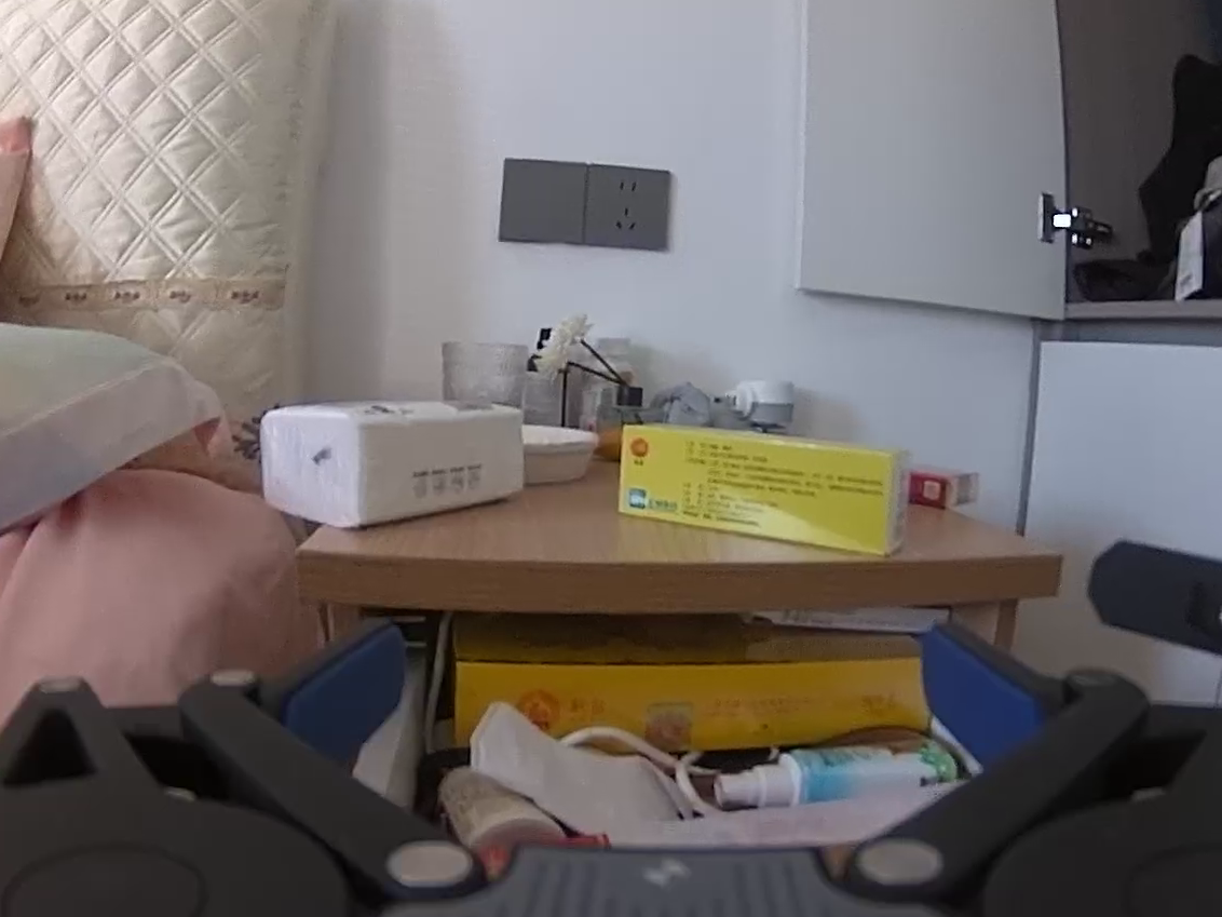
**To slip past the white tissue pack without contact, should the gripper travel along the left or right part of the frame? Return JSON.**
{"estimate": "right"}

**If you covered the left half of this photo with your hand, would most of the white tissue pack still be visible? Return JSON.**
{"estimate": "no"}

